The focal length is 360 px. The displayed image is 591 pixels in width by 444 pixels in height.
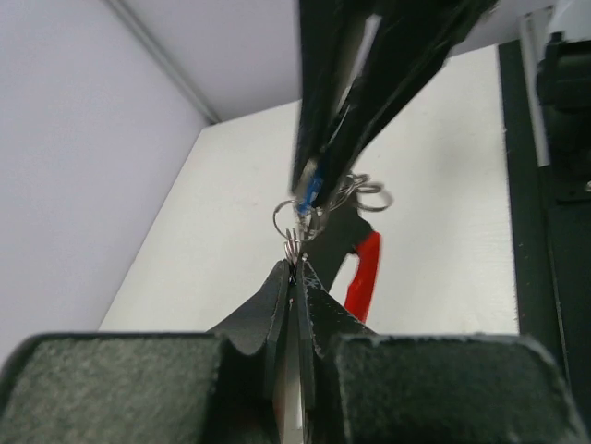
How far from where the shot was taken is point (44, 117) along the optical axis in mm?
626

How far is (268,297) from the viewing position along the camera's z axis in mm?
103

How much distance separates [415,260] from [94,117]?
65.2cm

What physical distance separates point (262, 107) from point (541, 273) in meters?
0.717

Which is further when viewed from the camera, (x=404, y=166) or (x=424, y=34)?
(x=404, y=166)

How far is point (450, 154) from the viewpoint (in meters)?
0.527

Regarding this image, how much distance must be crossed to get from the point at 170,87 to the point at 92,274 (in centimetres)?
47.0

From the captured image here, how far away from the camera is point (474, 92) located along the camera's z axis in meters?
0.574

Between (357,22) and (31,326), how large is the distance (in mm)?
709

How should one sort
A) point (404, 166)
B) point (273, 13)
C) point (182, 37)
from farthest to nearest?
1. point (182, 37)
2. point (273, 13)
3. point (404, 166)

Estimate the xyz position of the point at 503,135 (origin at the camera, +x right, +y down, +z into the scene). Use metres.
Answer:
(0.288, -0.129, 0.502)

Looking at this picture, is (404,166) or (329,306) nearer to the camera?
(329,306)

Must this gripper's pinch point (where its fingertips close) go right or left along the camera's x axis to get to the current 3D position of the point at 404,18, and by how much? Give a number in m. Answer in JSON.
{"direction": "right", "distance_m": 0.029}

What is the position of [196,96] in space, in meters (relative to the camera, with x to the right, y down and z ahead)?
(-0.257, -0.331, 0.913)

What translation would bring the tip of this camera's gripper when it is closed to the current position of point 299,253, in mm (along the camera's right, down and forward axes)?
(2, -7, -5)

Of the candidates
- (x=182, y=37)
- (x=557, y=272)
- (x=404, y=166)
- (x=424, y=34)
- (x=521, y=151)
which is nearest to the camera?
(x=424, y=34)

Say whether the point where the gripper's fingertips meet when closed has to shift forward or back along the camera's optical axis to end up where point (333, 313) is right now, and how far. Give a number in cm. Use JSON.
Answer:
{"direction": "back", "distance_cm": 5.9}

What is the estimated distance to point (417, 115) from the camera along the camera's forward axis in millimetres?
603

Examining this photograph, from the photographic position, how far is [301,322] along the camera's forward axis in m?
0.087

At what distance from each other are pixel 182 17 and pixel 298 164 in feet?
2.586

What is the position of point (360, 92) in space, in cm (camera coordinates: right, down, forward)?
(1.8, -3.9, 10.6)

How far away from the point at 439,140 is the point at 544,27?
0.858ft

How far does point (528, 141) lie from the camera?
477 millimetres

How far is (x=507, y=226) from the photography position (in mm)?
428

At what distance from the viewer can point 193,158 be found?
2.909 feet

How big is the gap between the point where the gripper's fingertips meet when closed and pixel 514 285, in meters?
0.339

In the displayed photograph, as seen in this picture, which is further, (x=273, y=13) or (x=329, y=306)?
(x=273, y=13)
